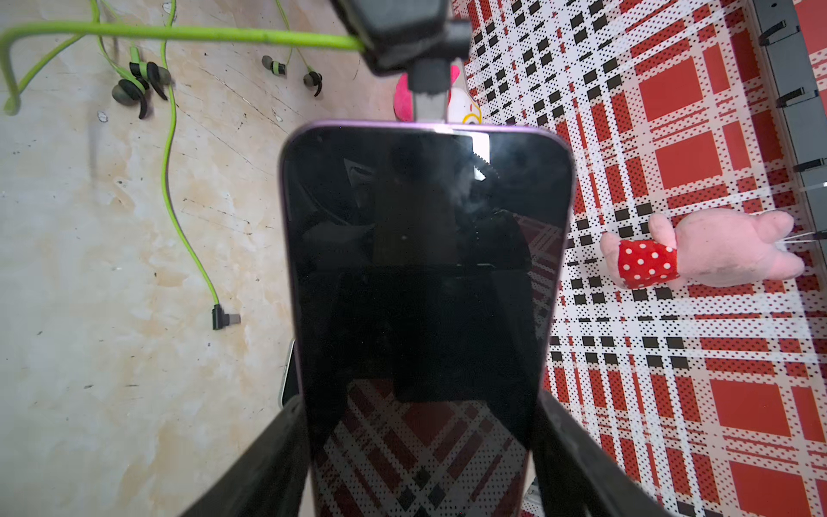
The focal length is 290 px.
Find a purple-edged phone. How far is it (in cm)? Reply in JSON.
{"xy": [425, 268], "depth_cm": 7.9}
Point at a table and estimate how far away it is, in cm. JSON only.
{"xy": [89, 380], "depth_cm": 19.9}
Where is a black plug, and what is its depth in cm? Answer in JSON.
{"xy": [429, 80], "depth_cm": 6.4}
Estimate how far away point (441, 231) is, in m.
0.08
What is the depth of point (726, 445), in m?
0.45
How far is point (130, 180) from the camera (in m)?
0.23
